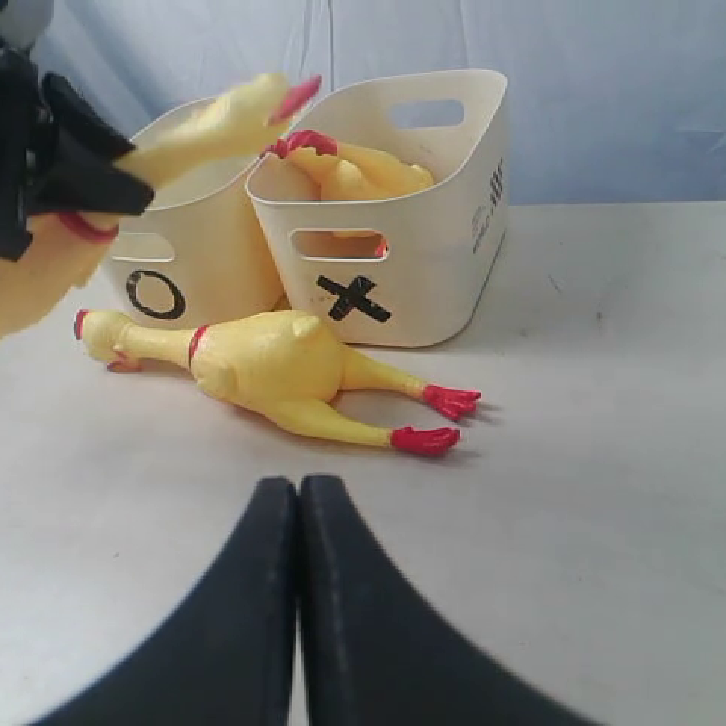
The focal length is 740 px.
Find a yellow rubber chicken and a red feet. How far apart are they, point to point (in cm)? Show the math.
Yellow rubber chicken: at (279, 363), depth: about 54.1 cm
Red feet: at (433, 442), depth: about 49.8 cm
Difference across the image: about 11.6 cm
Depth difference = 54.1 - 49.8 = 4.3 cm
Total distance = sqrt(difference across the image^2 + depth difference^2) = sqrt(11.6^2 + 4.3^2) = 12.4 cm
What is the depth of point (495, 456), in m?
0.496
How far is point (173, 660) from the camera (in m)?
0.069
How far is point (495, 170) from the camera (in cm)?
62.8
